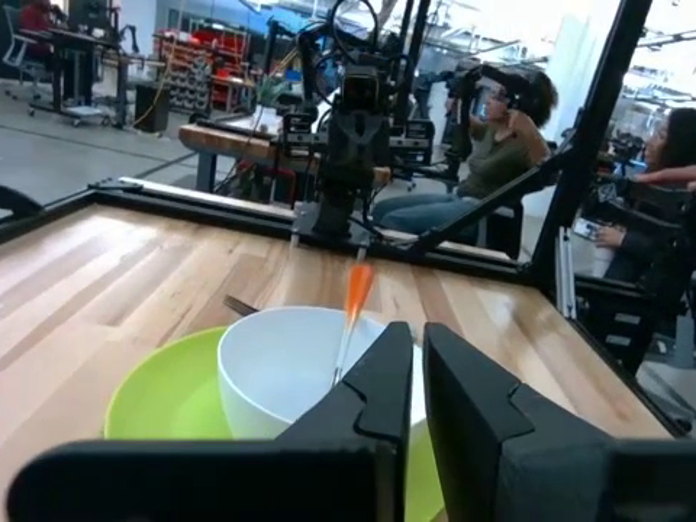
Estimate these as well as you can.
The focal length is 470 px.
<question>Can you tell how far pixel (86,174) is from the camera (cm)? A rough figure will do.</question>
<answer>388 centimeters.</answer>
<question>Please compare pixel (271,121) and pixel (110,118) and say which is nearer to the camera.</question>
<answer>Pixel (271,121).</answer>
<question>How far back from the lens is pixel (47,260) (cm)? A rough figure will do.</question>
<answer>55 centimeters.</answer>
<question>How far would I have to move to get from pixel (582,263) to pixel (86,174) in a straight line (cm)? A rough figure will do.</question>
<answer>403 centimeters.</answer>
